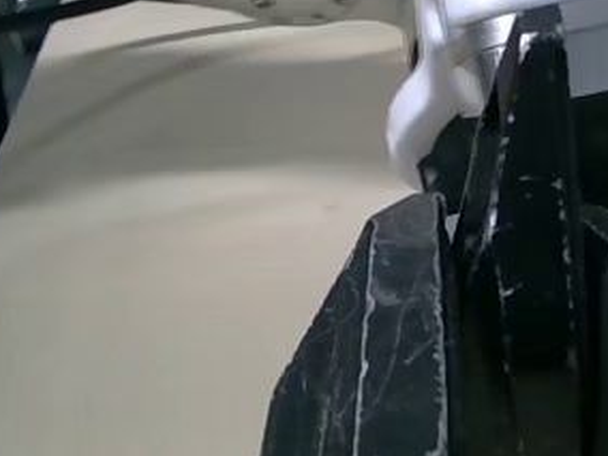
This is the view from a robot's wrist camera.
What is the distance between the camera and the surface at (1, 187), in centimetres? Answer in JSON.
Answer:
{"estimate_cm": 27.6}
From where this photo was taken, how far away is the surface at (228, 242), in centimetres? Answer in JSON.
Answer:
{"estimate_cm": 23.9}
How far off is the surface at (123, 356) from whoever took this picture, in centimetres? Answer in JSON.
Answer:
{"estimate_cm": 22.1}
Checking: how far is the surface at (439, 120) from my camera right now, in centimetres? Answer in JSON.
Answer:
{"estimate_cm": 15.8}
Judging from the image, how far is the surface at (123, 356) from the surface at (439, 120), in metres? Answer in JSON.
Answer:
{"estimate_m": 0.107}
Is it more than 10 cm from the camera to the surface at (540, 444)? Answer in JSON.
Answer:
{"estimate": false}
